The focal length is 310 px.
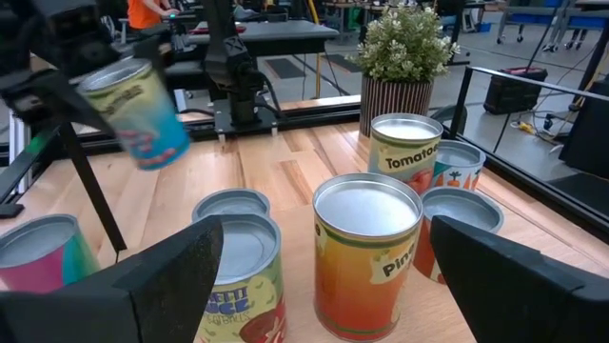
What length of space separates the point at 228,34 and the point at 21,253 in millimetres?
446

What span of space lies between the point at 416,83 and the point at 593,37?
19.070ft

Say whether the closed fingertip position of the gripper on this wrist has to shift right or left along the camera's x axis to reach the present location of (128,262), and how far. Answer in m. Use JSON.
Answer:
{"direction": "left", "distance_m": 0.049}

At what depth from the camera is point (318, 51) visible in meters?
0.980

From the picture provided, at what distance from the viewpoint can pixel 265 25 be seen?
112.4cm

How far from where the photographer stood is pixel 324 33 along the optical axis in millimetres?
957

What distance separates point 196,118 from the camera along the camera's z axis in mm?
705

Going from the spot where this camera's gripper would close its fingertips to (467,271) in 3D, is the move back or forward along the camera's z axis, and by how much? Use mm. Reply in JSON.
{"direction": "back", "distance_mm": 21}

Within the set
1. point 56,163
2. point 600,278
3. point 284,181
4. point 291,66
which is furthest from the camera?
point 291,66

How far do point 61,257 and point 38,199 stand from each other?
0.282m

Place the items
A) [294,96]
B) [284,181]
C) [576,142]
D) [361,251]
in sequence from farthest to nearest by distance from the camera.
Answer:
1. [294,96]
2. [576,142]
3. [284,181]
4. [361,251]

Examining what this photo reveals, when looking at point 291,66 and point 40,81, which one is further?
point 291,66

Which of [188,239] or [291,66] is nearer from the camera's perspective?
[188,239]

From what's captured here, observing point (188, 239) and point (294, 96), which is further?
point (294, 96)

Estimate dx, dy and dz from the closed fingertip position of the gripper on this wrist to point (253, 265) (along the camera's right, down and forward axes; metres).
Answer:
(-0.038, 0.034, 0.067)

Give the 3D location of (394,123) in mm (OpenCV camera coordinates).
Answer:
(91, -50, 306)

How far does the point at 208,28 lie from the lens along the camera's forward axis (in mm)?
540

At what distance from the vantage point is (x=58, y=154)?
561 millimetres

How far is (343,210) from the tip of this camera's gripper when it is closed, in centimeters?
8.0

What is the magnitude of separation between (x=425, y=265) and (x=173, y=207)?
334mm

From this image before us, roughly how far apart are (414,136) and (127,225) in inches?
14.32

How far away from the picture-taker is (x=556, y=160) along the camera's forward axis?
2.095 m

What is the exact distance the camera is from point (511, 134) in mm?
2461

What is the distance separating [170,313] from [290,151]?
501mm

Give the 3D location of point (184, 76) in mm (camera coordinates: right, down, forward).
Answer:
(-345, -283, 897)

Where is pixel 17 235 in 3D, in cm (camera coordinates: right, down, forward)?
(-25.0, 5.4, 26.9)

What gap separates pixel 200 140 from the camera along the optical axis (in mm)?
616
